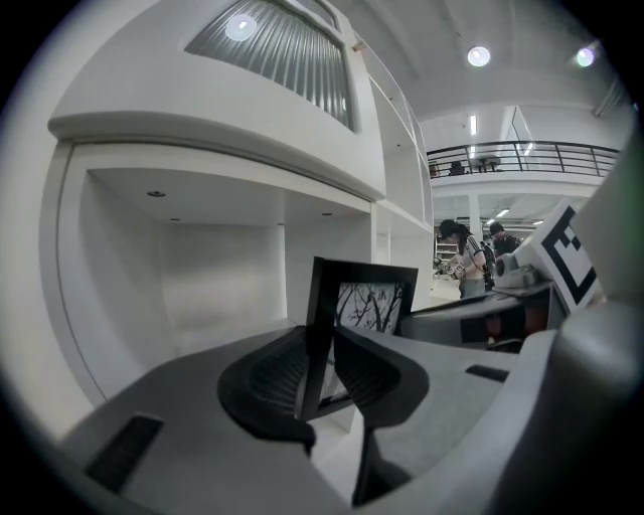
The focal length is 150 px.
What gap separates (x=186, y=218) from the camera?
0.18 m

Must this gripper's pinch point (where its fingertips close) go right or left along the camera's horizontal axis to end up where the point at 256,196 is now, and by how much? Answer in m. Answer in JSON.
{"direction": "left", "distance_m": 0.065}

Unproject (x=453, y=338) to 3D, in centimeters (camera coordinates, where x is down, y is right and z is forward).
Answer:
(6.4, 10.1, 8.7)

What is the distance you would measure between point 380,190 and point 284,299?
1.076ft

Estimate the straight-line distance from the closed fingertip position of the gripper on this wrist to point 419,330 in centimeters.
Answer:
7.8

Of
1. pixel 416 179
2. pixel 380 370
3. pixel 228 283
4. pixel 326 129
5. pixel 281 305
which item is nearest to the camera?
pixel 380 370

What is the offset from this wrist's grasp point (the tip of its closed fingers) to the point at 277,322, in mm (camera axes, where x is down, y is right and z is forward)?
(112, -118, 240)

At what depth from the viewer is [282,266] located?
0.37m

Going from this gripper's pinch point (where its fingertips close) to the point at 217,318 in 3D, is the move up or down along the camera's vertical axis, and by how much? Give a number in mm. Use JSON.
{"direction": "down", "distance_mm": 79}

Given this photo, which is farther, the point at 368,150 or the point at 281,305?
the point at 281,305

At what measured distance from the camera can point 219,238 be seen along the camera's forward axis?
0.890 ft

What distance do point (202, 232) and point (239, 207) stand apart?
0.546 ft

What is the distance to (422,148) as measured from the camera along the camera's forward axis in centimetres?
64.7

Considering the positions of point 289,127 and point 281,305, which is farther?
point 281,305

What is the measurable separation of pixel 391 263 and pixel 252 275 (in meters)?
0.80

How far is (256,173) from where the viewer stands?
90 mm

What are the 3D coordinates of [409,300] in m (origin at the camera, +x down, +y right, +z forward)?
(0.044, 0.085, 0.134)

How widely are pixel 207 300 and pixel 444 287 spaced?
192.9 centimetres

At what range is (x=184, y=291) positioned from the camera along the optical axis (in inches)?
8.88

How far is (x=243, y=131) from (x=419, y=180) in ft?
1.97

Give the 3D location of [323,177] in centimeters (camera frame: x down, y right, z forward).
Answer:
(-7.1, 0.2, 12.8)

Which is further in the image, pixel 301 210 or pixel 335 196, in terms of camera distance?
pixel 301 210

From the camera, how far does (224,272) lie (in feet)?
0.93

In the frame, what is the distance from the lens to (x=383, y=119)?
0.35 m

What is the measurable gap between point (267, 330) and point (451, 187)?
205.94 inches

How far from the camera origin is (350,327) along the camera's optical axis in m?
0.10

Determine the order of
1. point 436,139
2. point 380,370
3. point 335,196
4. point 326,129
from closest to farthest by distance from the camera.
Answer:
point 380,370, point 326,129, point 335,196, point 436,139
